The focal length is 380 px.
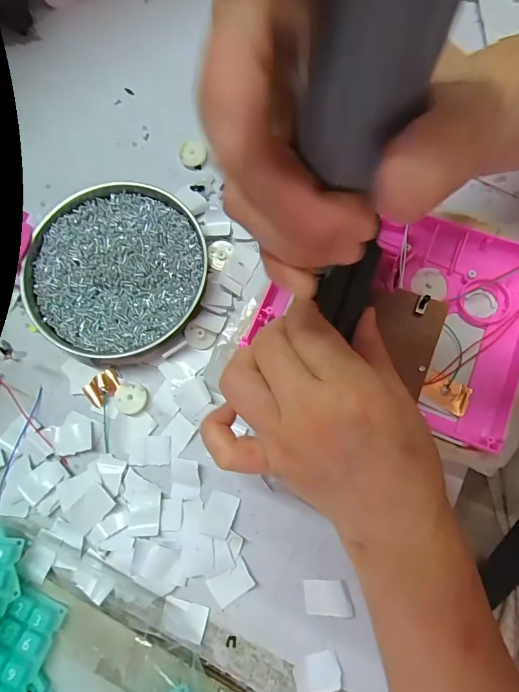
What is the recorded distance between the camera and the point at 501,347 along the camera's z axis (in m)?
0.24

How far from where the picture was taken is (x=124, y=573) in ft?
0.83

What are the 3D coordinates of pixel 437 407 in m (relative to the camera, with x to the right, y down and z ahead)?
(0.111, 0.038, 0.238)

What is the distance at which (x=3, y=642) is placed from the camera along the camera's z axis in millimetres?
231

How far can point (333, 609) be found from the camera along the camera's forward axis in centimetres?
24.1

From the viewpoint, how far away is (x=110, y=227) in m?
0.29

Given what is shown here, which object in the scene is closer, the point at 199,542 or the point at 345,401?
the point at 345,401

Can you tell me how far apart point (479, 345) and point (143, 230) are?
0.809 feet

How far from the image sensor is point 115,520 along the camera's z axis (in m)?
0.26

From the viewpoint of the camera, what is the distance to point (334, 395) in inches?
6.65

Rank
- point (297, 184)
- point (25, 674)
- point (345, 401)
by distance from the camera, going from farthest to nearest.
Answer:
point (25, 674), point (345, 401), point (297, 184)

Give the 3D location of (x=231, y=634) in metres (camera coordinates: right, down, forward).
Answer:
(-0.018, 0.185, 0.246)

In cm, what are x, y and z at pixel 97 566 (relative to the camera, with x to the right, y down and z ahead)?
(-10.7, 14.6, 25.3)

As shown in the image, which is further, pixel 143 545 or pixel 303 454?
pixel 143 545

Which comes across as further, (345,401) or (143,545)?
(143,545)

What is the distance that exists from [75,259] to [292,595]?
282 millimetres

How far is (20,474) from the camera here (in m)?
0.27

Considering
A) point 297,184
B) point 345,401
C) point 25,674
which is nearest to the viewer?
point 297,184

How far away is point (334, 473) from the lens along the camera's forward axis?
0.18 m

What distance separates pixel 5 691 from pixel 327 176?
321 millimetres

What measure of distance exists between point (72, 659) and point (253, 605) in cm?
11.8

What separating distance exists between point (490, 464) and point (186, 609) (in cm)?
21.2

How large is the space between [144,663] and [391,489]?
7.76 inches
